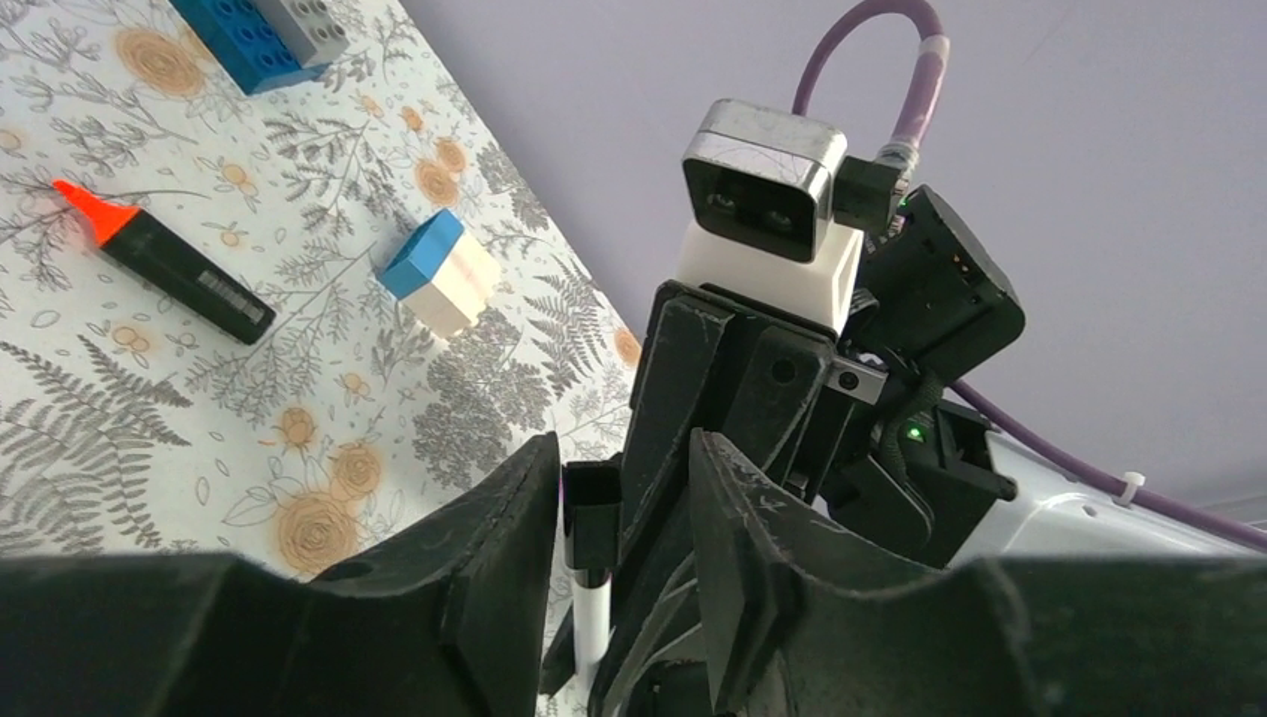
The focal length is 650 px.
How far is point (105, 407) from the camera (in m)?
0.266
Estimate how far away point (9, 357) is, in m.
0.247
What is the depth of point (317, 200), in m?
0.394
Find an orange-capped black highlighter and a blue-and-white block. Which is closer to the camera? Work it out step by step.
Orange-capped black highlighter: at (150, 256), depth ≈ 28.7 cm
Blue-and-white block: at (441, 277), depth ≈ 41.3 cm
Comparison: 28.7 < 41.3
Closer: orange-capped black highlighter
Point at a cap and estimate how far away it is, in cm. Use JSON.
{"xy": [595, 507], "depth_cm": 13.3}
